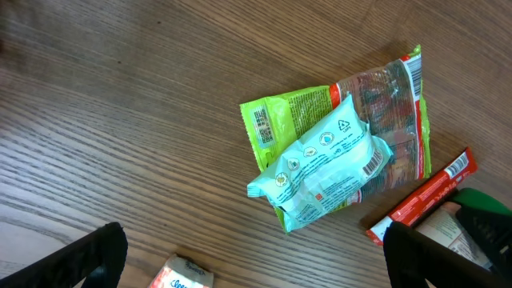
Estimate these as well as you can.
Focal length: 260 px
Distance of the red-and-white packet at 429,194 from the gripper fingertips?
27.8 cm.
Distance of the barcode at 459,164 from the gripper fingertips?
30.6 cm.
